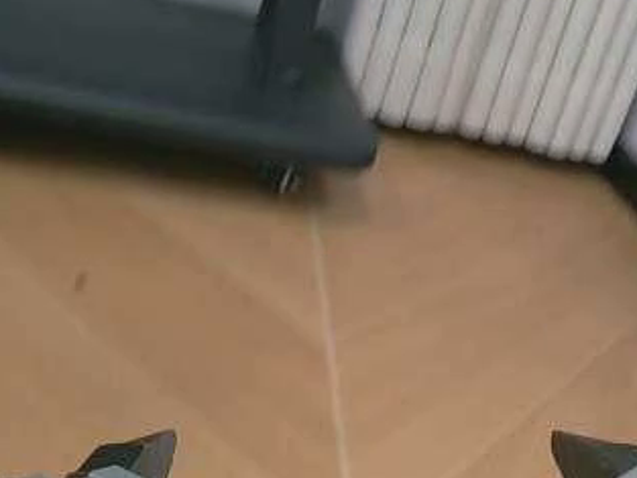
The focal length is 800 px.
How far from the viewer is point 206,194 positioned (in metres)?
0.765

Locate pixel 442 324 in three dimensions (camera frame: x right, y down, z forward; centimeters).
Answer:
(10.4, 7.2, 66.8)

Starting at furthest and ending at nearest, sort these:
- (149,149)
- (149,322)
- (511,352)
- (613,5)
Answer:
(613,5), (149,149), (511,352), (149,322)

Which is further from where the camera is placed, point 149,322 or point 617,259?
point 617,259

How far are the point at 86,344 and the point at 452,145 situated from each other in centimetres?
64.5

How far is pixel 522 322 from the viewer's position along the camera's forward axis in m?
0.704

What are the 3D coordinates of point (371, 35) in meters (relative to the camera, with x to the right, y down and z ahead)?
(0.064, -0.244, 0.964)

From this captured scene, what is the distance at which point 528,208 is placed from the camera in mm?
939

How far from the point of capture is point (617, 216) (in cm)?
99.2

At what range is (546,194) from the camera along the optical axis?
99.1 centimetres

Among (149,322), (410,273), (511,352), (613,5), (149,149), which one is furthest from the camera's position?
(613,5)

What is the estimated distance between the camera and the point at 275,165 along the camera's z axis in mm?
792

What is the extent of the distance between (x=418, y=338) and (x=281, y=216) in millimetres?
199

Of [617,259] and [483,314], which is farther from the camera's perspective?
[617,259]

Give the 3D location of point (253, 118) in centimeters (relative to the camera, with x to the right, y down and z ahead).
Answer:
(-5.9, -10.9, 72.8)

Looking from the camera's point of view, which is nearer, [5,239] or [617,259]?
[5,239]

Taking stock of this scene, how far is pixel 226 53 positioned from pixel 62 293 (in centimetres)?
39.4

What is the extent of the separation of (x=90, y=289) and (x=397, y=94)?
1.740 ft

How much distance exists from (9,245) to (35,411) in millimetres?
186

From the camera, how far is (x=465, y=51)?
98.1 cm

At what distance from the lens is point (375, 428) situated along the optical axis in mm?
533

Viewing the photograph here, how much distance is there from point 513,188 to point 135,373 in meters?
0.608

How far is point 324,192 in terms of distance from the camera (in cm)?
83.5
